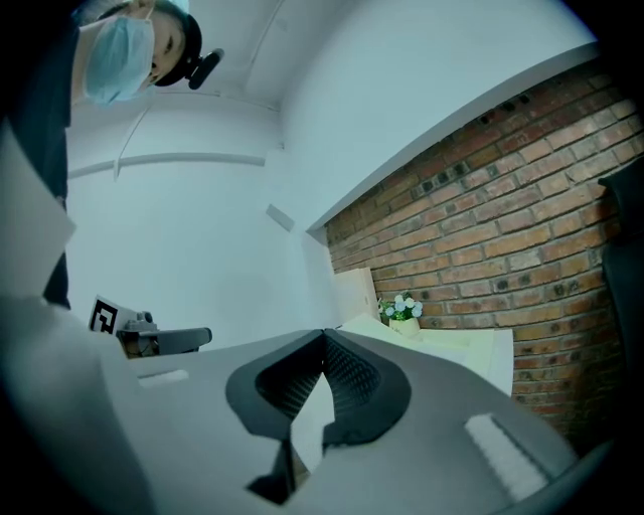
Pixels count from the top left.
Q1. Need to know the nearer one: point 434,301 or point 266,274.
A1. Point 434,301.

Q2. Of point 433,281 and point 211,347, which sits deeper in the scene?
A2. Point 211,347.

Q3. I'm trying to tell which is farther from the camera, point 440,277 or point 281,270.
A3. Point 281,270.

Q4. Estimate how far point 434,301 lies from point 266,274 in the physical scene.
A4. 920 mm.

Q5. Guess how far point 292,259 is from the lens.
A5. 1060 mm.

